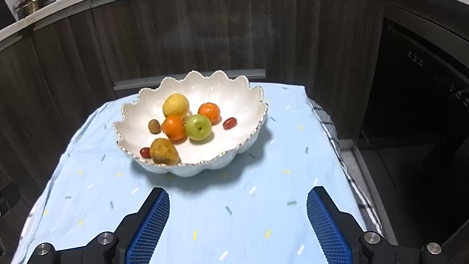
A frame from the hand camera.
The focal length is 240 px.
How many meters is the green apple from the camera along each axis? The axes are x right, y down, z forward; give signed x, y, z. (-0.071, -0.004, 0.410)
